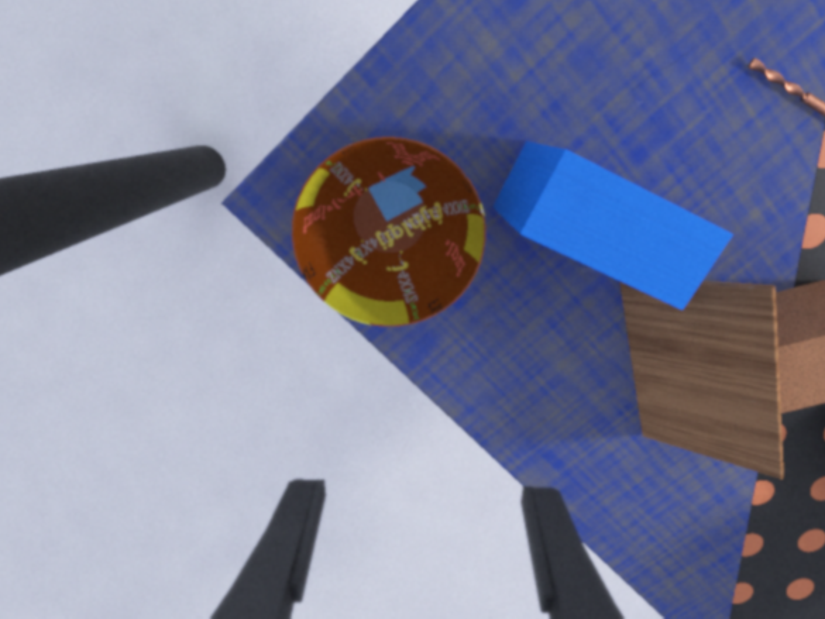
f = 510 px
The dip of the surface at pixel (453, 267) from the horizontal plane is 65 degrees.
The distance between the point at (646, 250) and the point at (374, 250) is 15.9 centimeters.
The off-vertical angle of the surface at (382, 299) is 25 degrees.
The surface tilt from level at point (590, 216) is 0 degrees.
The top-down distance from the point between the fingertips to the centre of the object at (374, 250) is 0.9 centimeters.
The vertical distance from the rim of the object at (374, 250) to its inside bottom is 5.3 centimeters.
